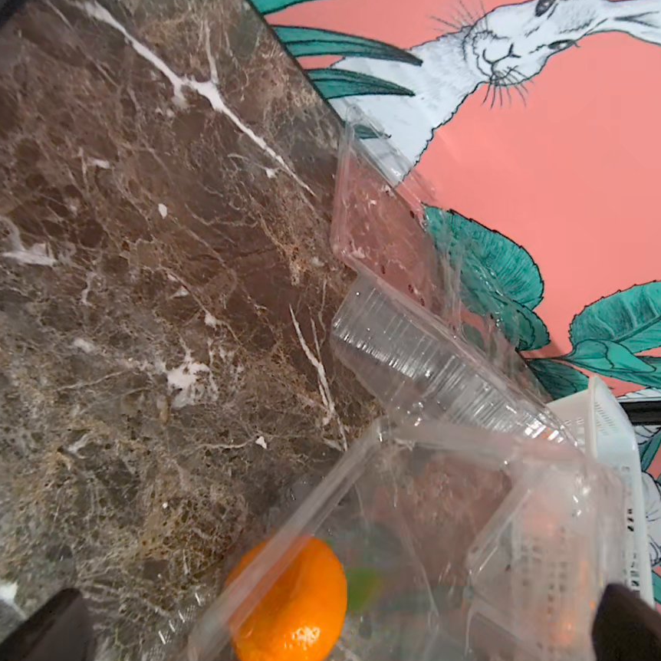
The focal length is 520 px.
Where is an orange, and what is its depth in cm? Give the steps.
Pixel: (287, 633)
Edge pixels: (266, 592), (334, 645)
Size in pixels = sqrt((334 - 266)^2 + (645 - 592)^2) = 86 px
Physical size ≈ 4.0 cm
Depth = focal length * physical size / size in pixels = 520 * 4.0 / 86 = 24.2 cm
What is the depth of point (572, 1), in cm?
36.0
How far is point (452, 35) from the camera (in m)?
0.39
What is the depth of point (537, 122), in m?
0.44
